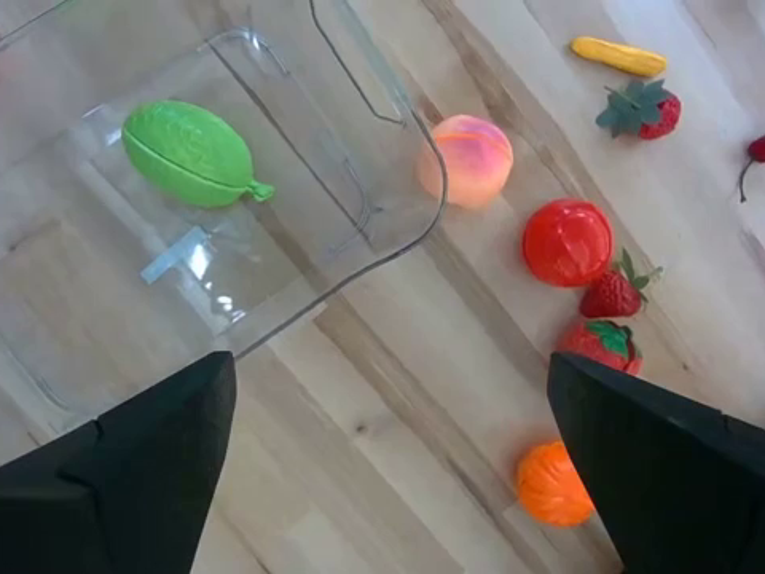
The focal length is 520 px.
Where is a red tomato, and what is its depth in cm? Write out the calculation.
Pixel: (568, 236)
Opposite edges: (523, 243), (612, 243)
Apparent span = 612 − 523 = 89 px
Actual span ≈ 5.1 cm
Distance from the camera = focal length × actual span / apparent span = 520 × 5.1 / 89 = 29.8 cm
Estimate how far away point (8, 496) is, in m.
0.04
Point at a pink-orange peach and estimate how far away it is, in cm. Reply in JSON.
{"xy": [472, 142], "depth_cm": 28.9}
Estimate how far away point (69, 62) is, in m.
0.30
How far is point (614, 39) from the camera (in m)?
0.34
